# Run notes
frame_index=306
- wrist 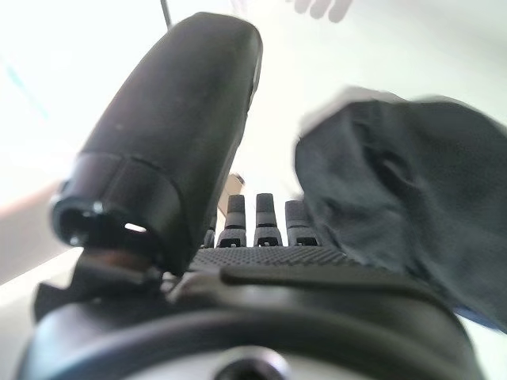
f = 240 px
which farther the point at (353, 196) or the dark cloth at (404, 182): The point at (353, 196).
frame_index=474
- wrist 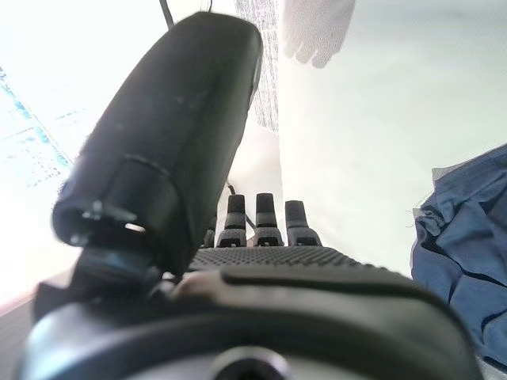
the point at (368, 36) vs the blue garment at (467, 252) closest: The blue garment at (467, 252).
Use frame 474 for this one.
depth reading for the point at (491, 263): 27 centimetres.
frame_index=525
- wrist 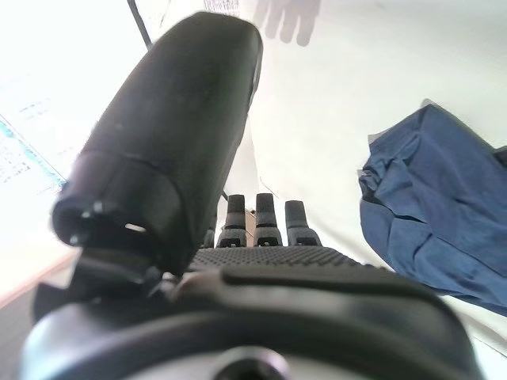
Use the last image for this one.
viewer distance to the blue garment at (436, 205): 32 centimetres.
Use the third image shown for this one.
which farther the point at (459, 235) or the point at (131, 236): The point at (459, 235).
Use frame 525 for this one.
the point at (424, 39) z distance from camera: 29 centimetres.
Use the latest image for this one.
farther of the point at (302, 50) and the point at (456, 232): The point at (302, 50).
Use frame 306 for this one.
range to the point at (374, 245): 35 centimetres.
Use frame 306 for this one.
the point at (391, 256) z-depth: 33 centimetres.
